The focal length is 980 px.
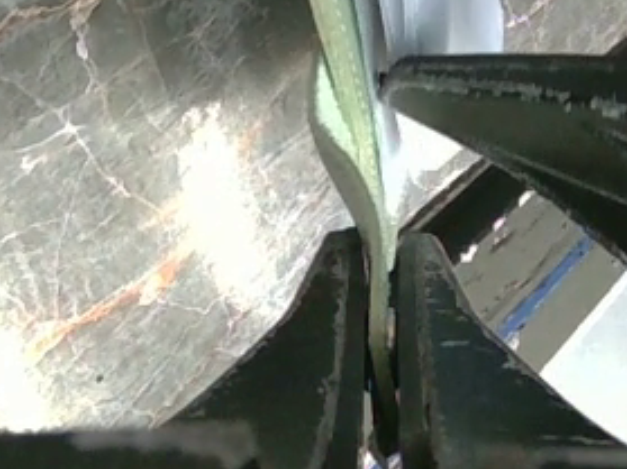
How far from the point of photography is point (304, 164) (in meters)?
0.223

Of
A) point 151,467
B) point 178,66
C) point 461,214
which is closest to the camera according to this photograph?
point 151,467

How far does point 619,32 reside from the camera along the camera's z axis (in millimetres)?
327

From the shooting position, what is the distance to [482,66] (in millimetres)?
151

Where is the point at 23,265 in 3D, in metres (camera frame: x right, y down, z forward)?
(-0.050, 0.005, 0.175)

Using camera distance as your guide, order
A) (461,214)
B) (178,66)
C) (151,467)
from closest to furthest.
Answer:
1. (151,467)
2. (178,66)
3. (461,214)

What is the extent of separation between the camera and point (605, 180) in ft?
0.550

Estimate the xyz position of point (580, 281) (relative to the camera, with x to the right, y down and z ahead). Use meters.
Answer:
(0.113, 0.019, 0.405)

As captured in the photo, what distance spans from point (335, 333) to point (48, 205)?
8.7cm

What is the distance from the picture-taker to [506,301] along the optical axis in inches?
14.10

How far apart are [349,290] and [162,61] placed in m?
0.077

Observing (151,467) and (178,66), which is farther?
(178,66)

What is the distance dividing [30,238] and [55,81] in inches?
1.15

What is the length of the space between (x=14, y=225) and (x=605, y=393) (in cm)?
42.4

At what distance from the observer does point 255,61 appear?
19.3 centimetres

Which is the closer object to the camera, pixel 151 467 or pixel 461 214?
pixel 151 467

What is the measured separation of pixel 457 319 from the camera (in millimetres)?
104

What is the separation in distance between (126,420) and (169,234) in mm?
45

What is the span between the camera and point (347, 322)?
4.13 inches

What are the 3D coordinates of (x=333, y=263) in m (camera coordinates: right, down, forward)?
(0.003, 0.003, 0.126)

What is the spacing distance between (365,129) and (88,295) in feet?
0.241

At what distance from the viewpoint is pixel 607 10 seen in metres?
0.312
